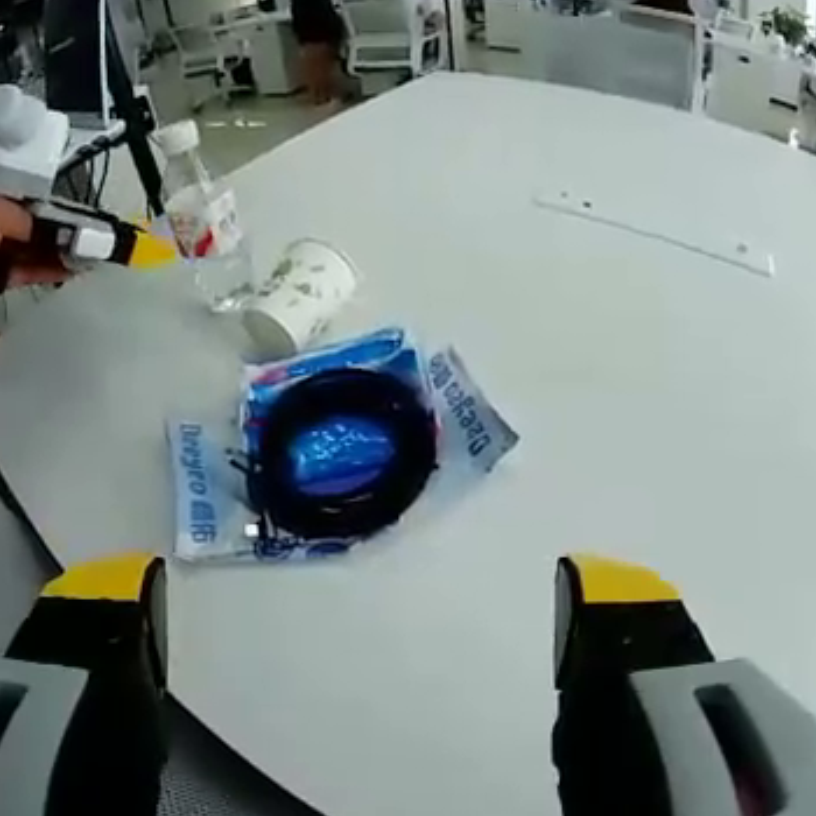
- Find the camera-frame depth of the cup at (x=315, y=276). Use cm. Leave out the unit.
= 37.1
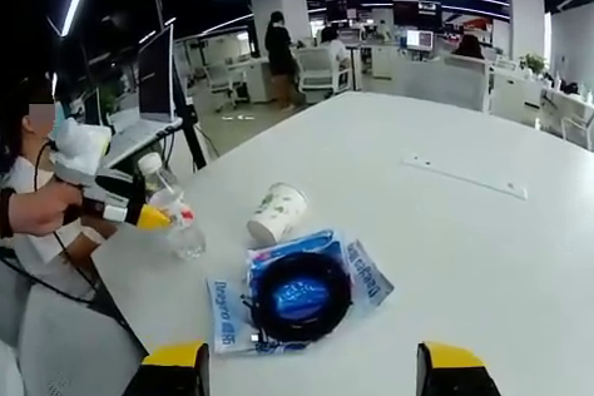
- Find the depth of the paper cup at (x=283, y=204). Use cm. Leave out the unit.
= 37.6
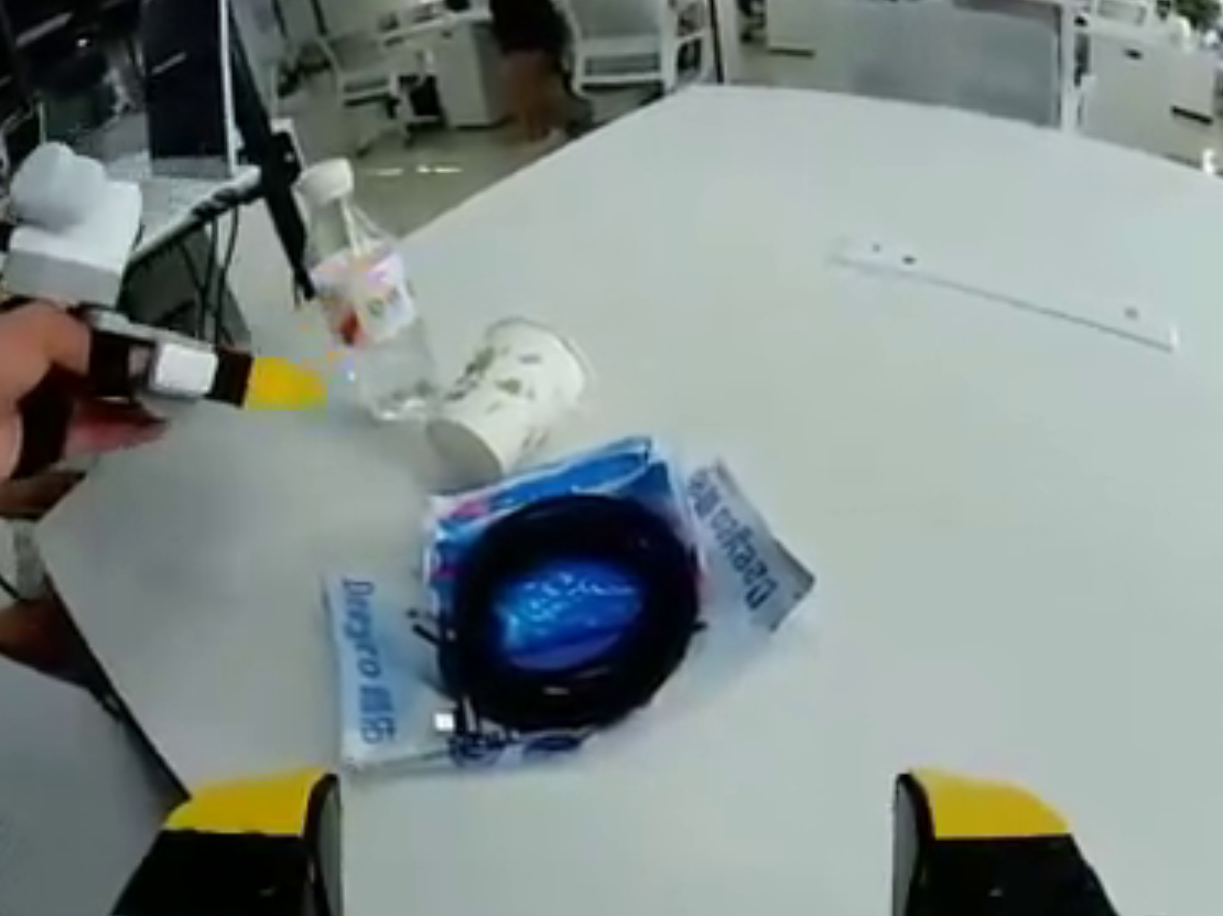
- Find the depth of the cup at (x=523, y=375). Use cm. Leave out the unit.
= 37.5
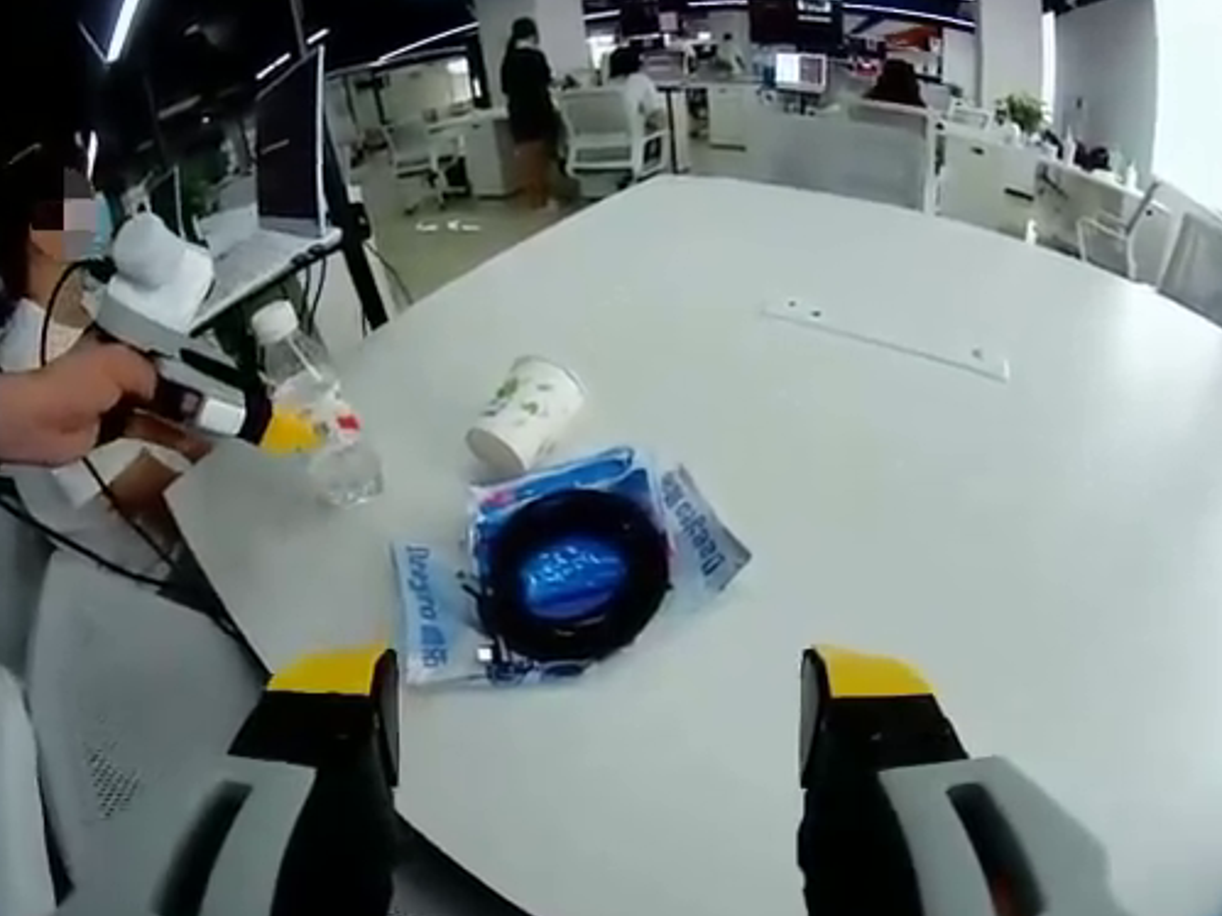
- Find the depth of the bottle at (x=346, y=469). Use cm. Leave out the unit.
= 36.1
